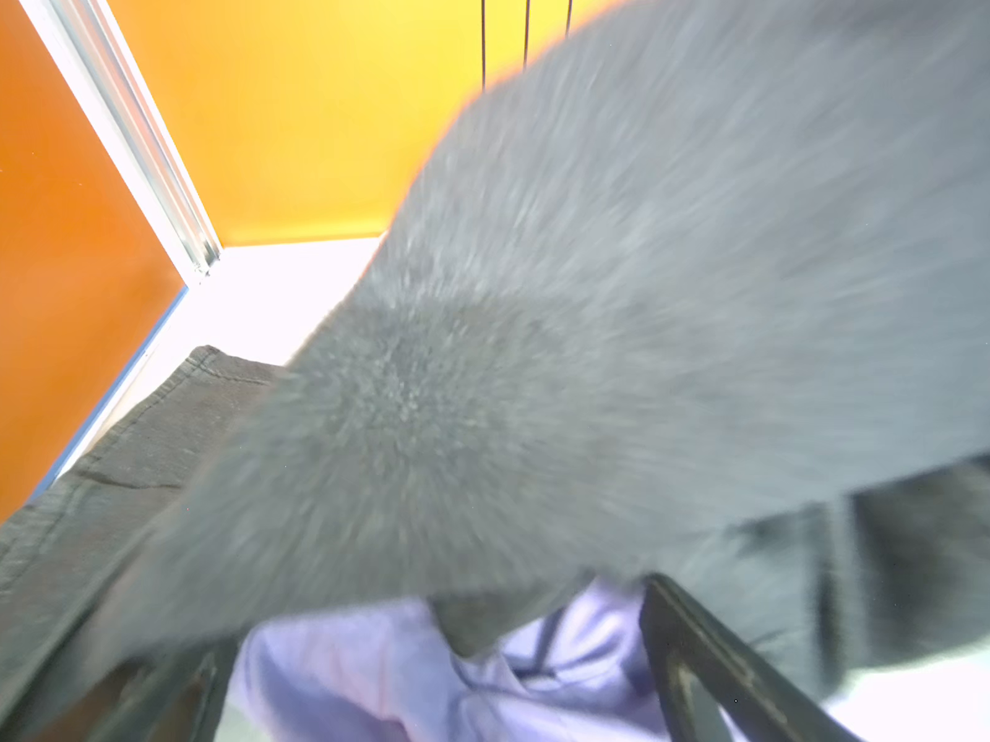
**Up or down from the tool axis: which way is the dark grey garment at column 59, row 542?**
Shift down.

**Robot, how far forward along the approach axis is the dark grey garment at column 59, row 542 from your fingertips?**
0.111 metres ahead.

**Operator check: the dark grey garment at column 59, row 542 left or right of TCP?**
Left!

